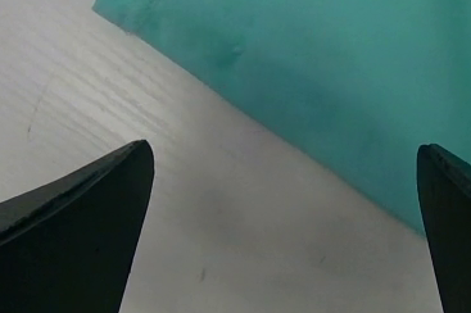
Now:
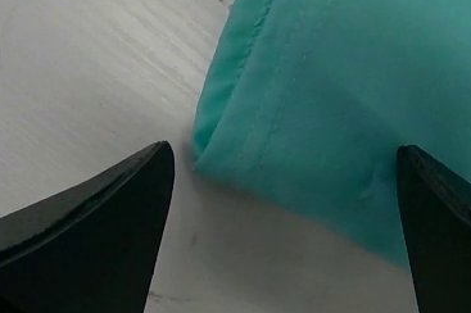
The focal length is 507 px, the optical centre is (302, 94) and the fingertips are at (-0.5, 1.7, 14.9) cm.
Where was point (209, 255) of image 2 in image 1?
[219, 284]
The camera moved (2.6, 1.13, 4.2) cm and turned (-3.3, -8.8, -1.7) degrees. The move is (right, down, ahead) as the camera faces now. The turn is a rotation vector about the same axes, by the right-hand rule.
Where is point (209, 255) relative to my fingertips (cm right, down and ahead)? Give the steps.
In image 1: (219, 284)
Lens distortion: small
Corrected for the turn = (219, 284) rotated by (3.3, 8.8, 1.7) degrees = (293, 248)
Shift in x = 293 - 209 = 84 px
Pixels from centre = 293 - 302 = -9 px
Depth = (focal length · move right - pixels from centre · move ahead) / shift = (507 · 2.6 - (-9) · 4.2) / 84 = (1318.2 - (-37.8)) / 84 = 1356 / 84 = 16.1 cm
Right of the camera = (x - centre x) · depth / focal length = (209 - 302) · 16.1 / 507 = -3.0 cm
Down from the camera = (y - centre y) · depth / focal length = (255 - 94) · 16.1 / 507 = 5.1 cm
Offset = (right, down, depth) - fingertips = (-3.0, 5.1, 16.1) - (-0.5, 1.7, 14.9) = (-2.5, 3.4, 1.2) cm
Between the fingers? no
